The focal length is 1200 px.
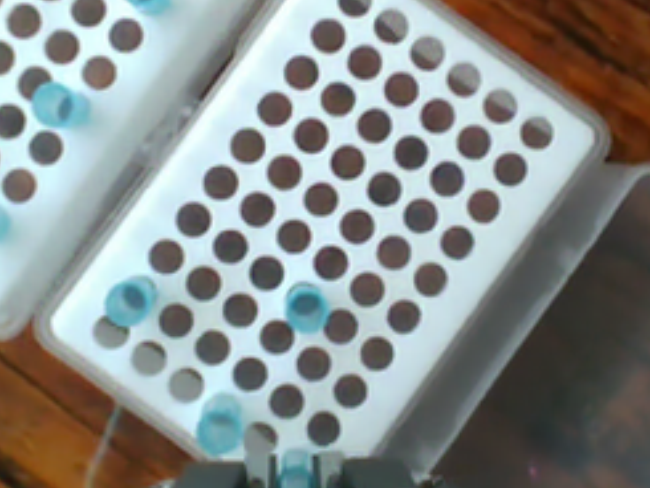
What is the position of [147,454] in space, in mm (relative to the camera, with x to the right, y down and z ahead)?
(-48, 57, 332)

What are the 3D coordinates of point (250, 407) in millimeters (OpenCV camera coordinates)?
(-17, 37, 276)

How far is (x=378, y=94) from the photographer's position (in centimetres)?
27.4

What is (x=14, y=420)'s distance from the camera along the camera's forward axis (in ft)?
1.089

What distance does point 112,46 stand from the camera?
10.65 inches

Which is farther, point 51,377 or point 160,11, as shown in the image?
point 51,377

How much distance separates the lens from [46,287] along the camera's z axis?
0.281 metres

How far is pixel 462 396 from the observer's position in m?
0.289

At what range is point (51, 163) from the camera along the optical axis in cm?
27.2

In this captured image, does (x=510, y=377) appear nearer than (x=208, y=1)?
No

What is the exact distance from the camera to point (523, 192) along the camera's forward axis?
0.275 metres

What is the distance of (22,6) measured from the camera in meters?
0.271

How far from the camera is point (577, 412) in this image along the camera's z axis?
1.100 feet

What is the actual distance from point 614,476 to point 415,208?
11.0 cm

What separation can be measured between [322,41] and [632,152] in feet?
0.348

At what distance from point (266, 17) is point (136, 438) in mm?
125

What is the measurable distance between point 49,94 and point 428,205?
0.090 meters

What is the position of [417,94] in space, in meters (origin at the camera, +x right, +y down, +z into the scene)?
(0.022, -0.035, 0.275)

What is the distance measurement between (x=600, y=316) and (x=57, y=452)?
0.504 feet

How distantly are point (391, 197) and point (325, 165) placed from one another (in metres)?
0.017
